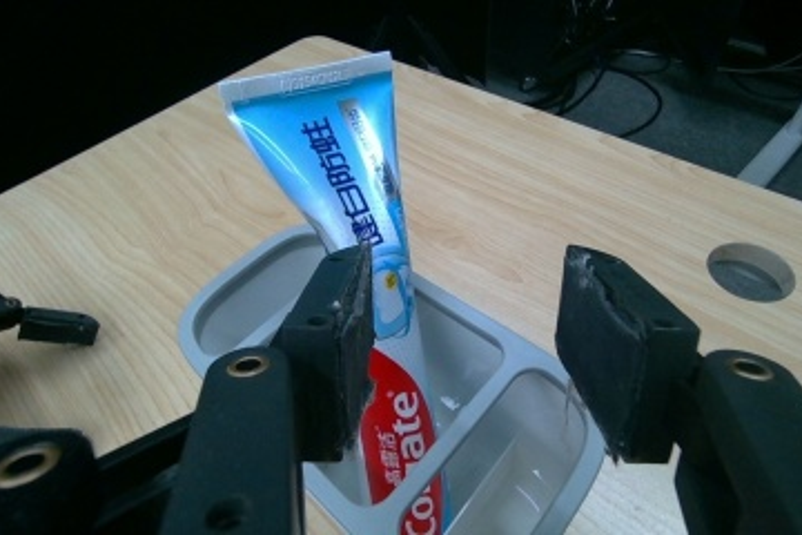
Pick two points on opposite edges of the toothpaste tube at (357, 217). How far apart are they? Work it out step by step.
Physical span ≈ 12.6 cm
Edges: (303, 70), (434, 425)
Span in the image = √((434 − 303)² + (425 − 70)²) = 378 px
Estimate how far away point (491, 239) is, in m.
0.346
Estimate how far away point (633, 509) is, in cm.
22.4
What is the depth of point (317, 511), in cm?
23.7
